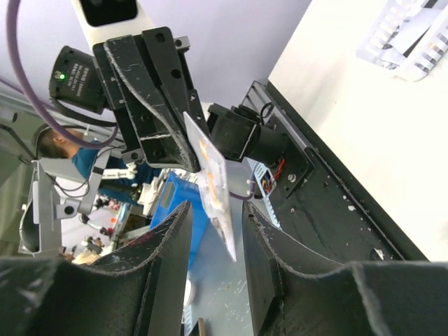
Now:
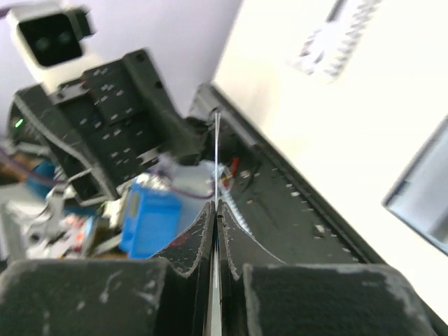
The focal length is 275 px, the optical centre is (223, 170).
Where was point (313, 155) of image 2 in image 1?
[382, 166]
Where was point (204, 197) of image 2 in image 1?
[242, 197]
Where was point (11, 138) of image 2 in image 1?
[52, 92]
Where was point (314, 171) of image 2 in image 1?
[380, 185]
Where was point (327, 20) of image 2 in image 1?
[424, 7]
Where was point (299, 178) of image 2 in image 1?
[358, 191]
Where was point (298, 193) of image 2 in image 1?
[354, 208]
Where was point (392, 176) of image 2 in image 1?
out of view
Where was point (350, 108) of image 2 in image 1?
[442, 112]
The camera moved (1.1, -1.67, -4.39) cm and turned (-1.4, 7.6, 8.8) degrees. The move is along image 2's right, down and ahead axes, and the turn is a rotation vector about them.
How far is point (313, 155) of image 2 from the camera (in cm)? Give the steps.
Same point in image 1: (382, 166)
Lens distortion: small
Corrected for the turn = (382, 166) rotated by (1.4, -7.6, -8.8) degrees = (334, 140)
Disparity in x = 334 - 313 = 21 px
Pixels from centre = 334 - 223 = 111 px
Depth = (focal length * move right - pixels from centre * move ahead) / disparity = (275 * 1.1 - 111 * (-4.39)) / 21 = (302.5 - (-487.29)) / 21 = 789.79 / 21 = 37.6 cm
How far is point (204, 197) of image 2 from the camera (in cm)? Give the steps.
Same point in image 1: (242, 197)
Lens distortion: small
Corrected for the turn = (242, 197) rotated by (1.4, -7.6, -8.8) degrees = (209, 190)
Disparity in y = 190 - 197 = -7 px, too small to triangulate
Depth by eye ≈ 62.5 cm
